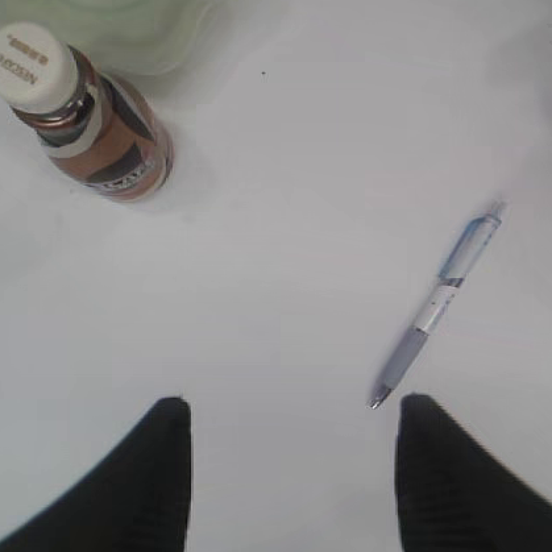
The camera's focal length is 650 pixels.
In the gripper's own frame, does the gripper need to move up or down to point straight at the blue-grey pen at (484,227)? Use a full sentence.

For pointing at the blue-grey pen at (484,227), the required vertical shift in the gripper frame is down.

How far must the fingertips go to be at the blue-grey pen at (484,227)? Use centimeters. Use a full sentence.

Measured from the fingertips, the blue-grey pen is 30.8 centimetres away.

